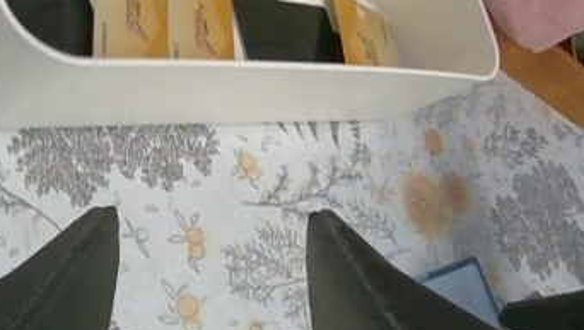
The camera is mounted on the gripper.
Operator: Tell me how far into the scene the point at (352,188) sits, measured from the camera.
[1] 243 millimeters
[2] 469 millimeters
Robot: 2
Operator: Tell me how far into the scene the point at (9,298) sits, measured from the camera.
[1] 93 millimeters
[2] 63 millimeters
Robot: 1
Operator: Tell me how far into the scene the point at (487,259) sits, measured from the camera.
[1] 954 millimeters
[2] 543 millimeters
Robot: 2
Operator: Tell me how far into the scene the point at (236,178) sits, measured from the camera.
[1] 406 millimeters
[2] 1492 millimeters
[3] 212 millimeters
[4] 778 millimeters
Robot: 1
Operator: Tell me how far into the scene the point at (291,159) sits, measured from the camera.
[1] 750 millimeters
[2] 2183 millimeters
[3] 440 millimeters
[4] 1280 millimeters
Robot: 3
